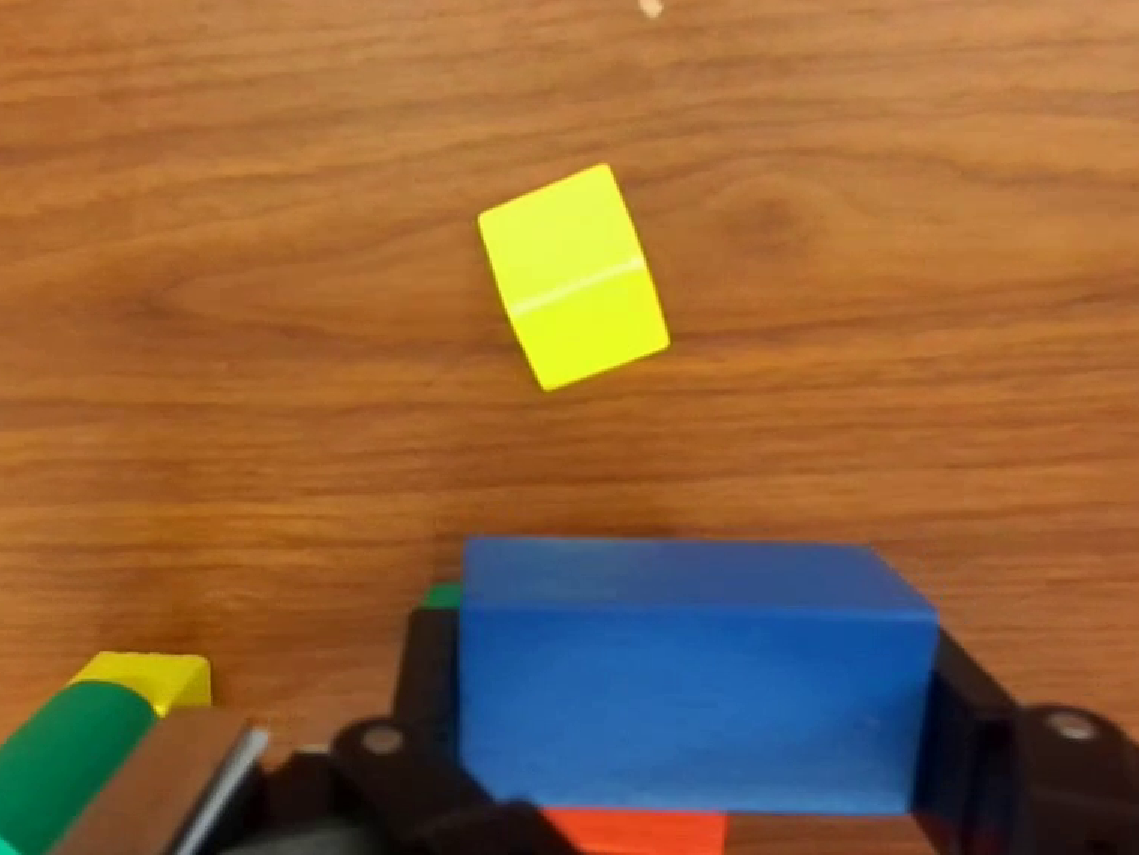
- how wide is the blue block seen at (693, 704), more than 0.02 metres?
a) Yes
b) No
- a
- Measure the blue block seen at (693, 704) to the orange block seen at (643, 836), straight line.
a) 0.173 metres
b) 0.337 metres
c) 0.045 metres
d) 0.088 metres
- d
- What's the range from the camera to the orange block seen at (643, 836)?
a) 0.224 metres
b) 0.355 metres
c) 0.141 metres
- a
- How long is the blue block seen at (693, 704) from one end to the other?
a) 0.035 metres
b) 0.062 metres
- b
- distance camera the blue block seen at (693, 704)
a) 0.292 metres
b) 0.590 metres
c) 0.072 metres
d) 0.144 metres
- d
